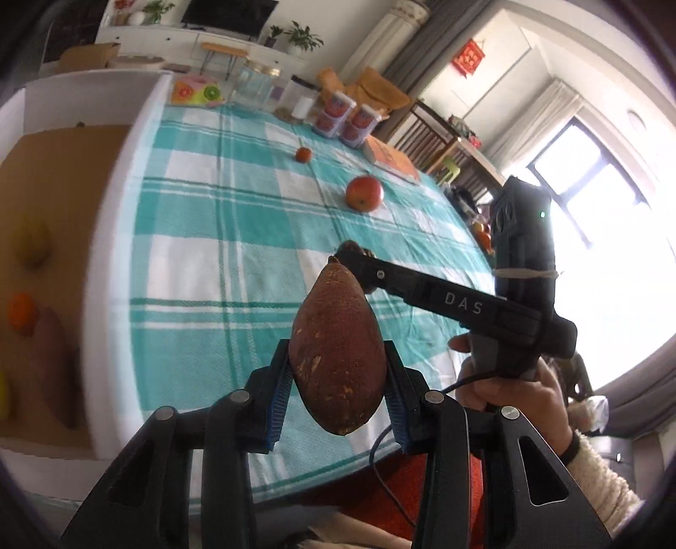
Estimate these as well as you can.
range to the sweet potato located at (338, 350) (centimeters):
9.7
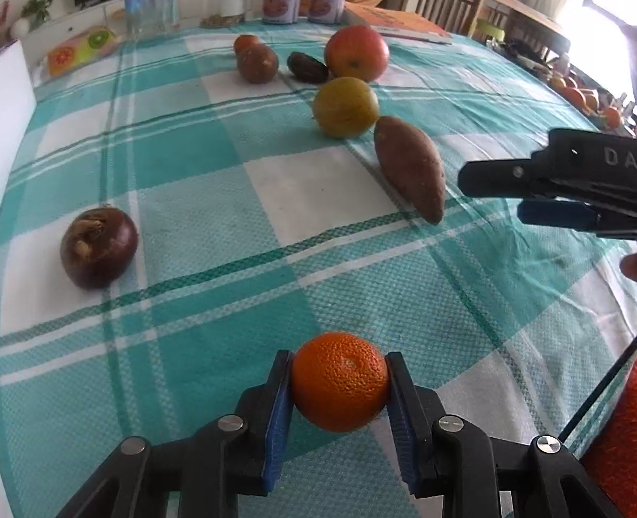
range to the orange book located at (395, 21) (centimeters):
50.3
